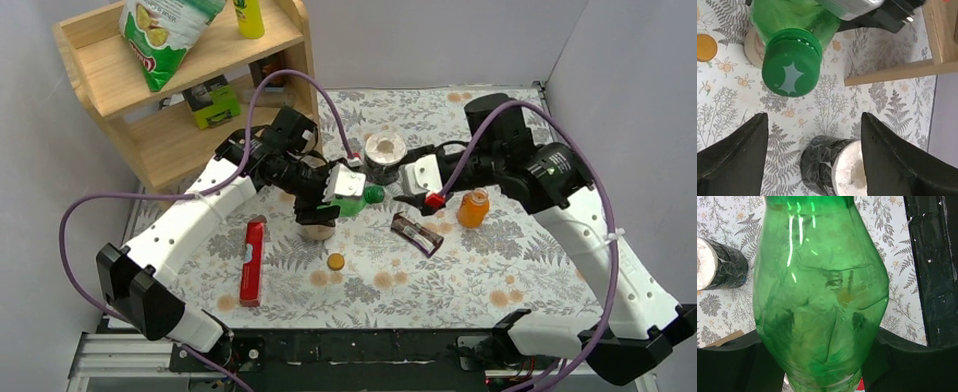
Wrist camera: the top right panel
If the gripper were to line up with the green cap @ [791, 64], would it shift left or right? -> Left
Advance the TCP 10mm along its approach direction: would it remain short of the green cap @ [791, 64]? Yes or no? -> Yes
